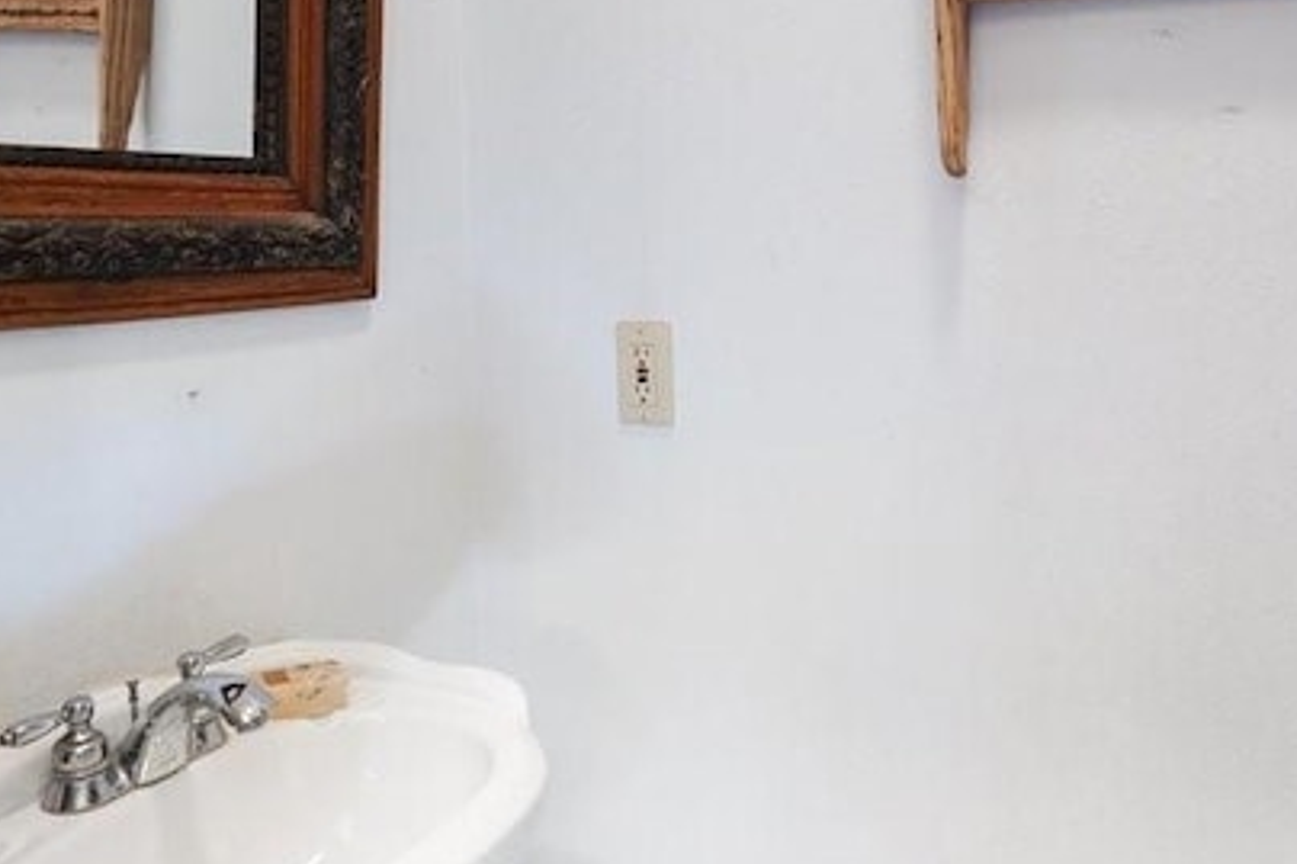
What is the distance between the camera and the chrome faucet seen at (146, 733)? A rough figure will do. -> It's 101 centimetres away.
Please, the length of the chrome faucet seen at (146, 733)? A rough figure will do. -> About 16 centimetres.
